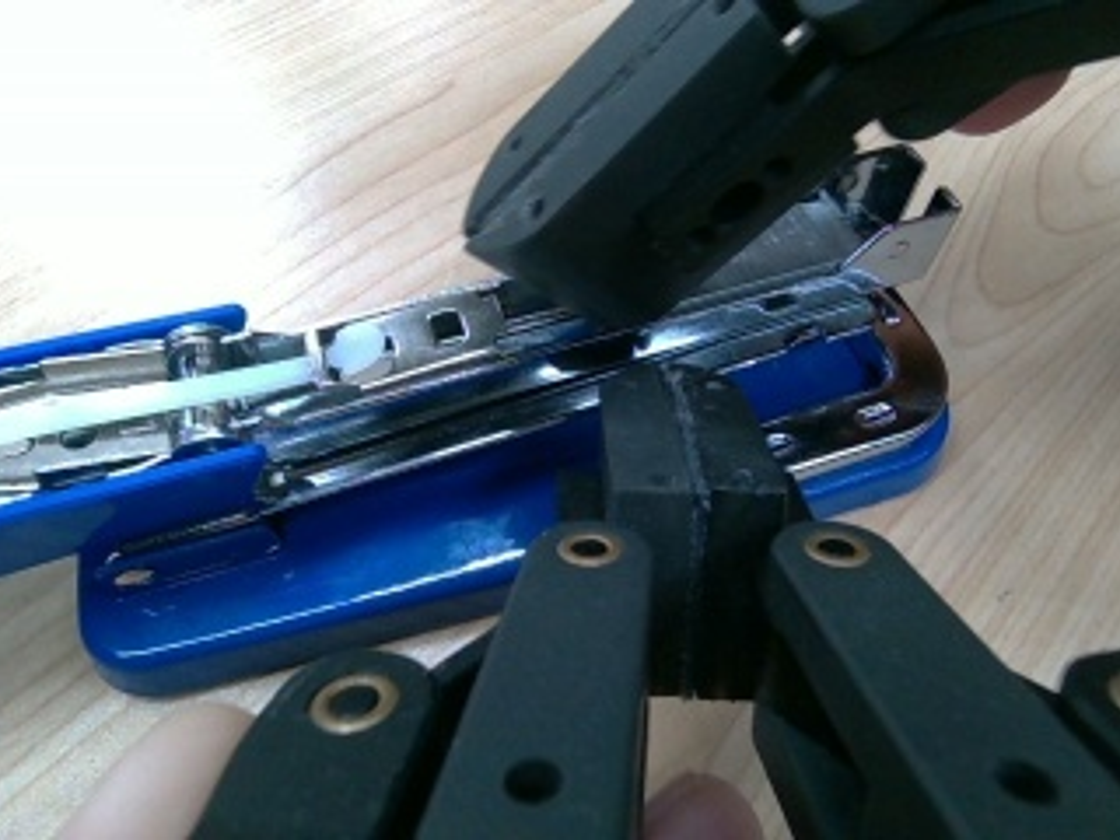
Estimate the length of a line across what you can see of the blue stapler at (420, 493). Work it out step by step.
Real size ≈ 4.3 cm
Opposite edges: (380, 312), (448, 620)
Size in the image = √((448 − 380)² + (620 − 312)²) = 315 px
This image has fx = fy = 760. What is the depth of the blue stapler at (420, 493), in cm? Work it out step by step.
Distance = focal length × real size / size in the image = 760 × 4.3 / 315 = 10.4 cm
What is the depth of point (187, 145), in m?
0.169
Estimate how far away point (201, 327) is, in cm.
9.8
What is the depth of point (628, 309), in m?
0.088
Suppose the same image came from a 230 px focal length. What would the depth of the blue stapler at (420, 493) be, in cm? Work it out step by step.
Distance = focal length × real size / size in the image = 230 × 4.3 / 315 = 3.1 cm
